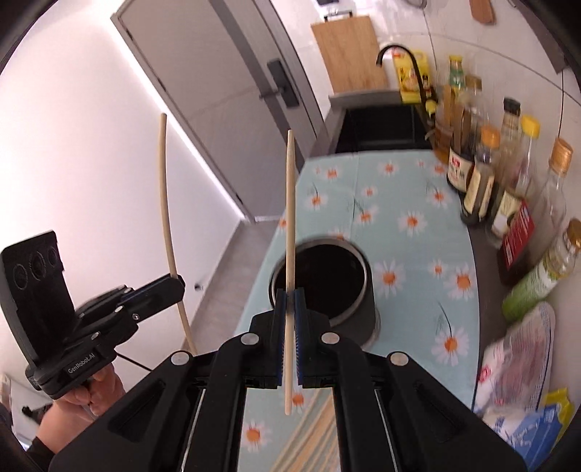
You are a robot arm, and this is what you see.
Q1. How far into the scene is pixel (331, 394), counting from the camera (mm)? Roughly is fine.
A1. 268

Q2. Compared with pixel (236, 218), is pixel (410, 339) closer to the camera? Write 1 for yes and 0 for no.
A2. 1

Q3. Checking: how far is pixel (402, 214) from my camera right now (mm)? Roughly is fine.
A3. 415

Q4. Pixel (384, 97): more than 300 millimetres from the lens or not? Write 1 for yes and 0 for no.
A4. 1

Q5. Find the distance between pixel (184, 183) and the camera. Measure in mm. Roughly is fine.
A5. 1433

Q6. Depth reading at pixel (244, 292) (mm)? Roughly is fine.
A6. 1589

